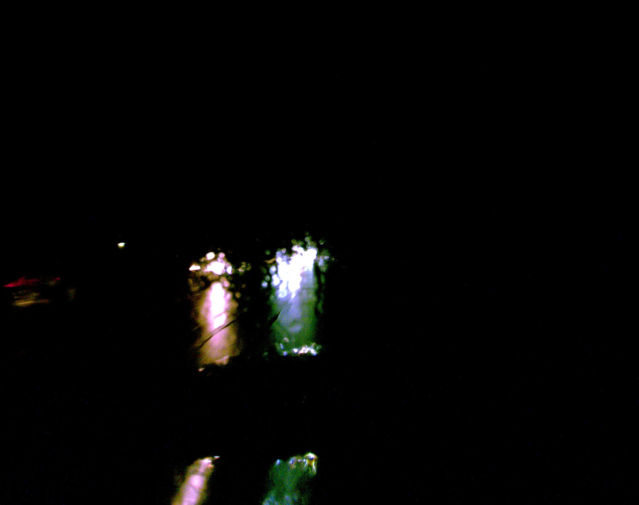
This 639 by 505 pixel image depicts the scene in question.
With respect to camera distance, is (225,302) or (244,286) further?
(244,286)

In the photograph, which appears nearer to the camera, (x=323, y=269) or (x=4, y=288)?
(x=4, y=288)

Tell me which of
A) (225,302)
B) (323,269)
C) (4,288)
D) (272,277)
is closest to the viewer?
(4,288)

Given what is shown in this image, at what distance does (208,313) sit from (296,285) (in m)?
6.30

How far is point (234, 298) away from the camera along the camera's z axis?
9.05 m

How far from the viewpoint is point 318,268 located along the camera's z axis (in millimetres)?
28029

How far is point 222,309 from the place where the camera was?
282 inches

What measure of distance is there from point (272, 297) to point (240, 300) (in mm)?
1162

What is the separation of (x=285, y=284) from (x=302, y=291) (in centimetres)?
296

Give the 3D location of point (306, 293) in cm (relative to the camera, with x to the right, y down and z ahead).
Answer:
(-55, 164, 1000)

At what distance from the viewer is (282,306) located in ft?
24.4

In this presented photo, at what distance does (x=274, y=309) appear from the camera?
279 inches

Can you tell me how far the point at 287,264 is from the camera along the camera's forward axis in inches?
1121

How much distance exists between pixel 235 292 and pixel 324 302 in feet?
14.0

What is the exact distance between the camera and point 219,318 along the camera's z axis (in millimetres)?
6365

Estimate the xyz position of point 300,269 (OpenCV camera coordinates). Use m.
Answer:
(-1.94, 1.79, 25.22)

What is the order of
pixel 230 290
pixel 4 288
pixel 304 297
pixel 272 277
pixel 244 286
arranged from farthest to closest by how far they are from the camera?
pixel 272 277, pixel 244 286, pixel 230 290, pixel 304 297, pixel 4 288

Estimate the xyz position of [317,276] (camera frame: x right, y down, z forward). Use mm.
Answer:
(-210, 1695, 17817)

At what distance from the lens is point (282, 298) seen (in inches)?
345

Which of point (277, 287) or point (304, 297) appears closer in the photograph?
point (304, 297)

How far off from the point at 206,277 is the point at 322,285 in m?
7.64

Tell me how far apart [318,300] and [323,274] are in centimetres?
1142

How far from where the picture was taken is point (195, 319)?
5977mm
